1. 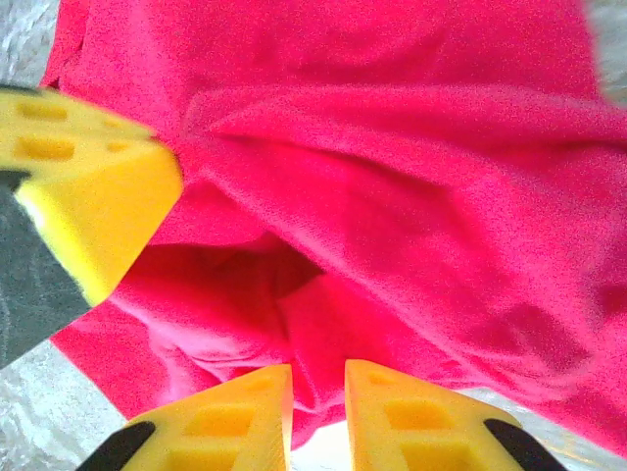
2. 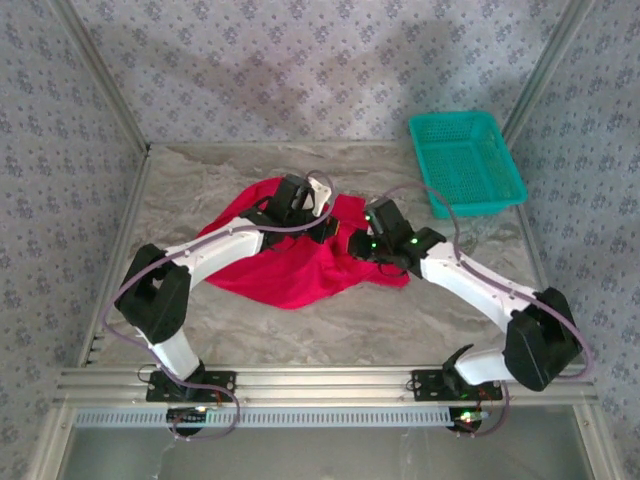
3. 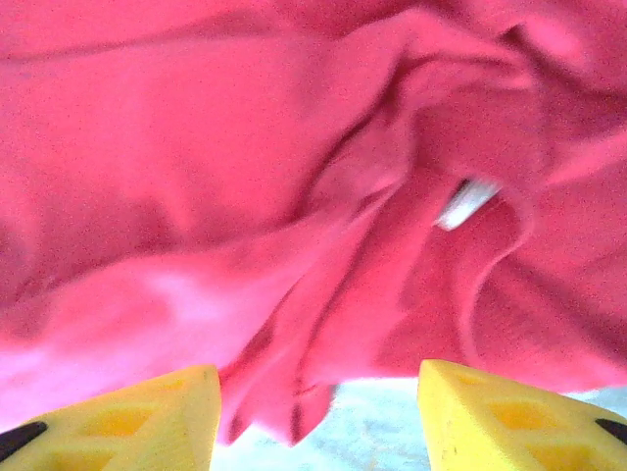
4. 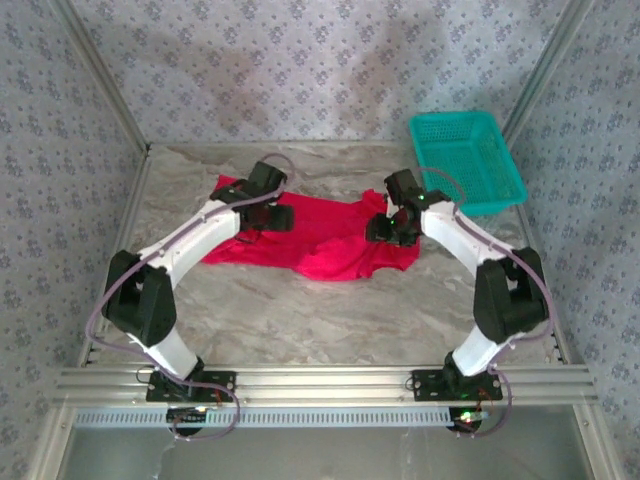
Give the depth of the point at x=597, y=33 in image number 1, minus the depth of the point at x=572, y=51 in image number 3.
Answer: 6.3 centimetres.
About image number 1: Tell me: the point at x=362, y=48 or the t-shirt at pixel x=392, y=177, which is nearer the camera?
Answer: The t-shirt at pixel x=392, y=177.
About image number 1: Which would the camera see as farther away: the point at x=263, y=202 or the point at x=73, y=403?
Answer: The point at x=73, y=403.
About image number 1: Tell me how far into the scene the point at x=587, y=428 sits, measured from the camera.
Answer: 16.2 centimetres.
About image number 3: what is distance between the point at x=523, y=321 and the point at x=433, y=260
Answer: 4.1 centimetres.
